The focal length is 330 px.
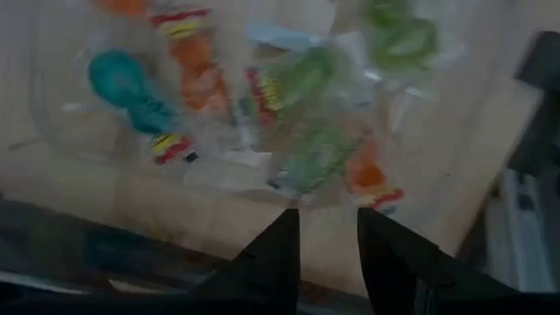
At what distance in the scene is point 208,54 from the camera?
0.523ft

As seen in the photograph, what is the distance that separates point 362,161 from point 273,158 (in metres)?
0.049

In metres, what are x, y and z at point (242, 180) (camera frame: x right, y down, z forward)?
(-0.020, 0.013, 0.182)

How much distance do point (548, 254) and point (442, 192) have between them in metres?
0.058

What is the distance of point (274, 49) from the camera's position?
163 mm

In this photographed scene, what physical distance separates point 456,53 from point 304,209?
0.375ft

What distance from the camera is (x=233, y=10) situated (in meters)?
0.159

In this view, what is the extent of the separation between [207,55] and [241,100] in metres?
0.027

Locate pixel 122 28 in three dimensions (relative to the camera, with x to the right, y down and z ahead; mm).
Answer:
(-75, -61, 160)

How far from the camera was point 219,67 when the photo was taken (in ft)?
0.532

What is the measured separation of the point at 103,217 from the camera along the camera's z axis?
192mm

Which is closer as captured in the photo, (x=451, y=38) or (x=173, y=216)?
(x=451, y=38)

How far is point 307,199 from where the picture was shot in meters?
0.186

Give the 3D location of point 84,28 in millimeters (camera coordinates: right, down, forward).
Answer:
(-94, -62, 163)

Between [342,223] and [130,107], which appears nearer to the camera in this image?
[130,107]

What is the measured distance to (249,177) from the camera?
7.15 inches

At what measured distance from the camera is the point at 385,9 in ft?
0.518

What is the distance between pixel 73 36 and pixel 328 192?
151 millimetres

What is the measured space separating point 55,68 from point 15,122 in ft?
0.124

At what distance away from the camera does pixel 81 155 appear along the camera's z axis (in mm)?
182
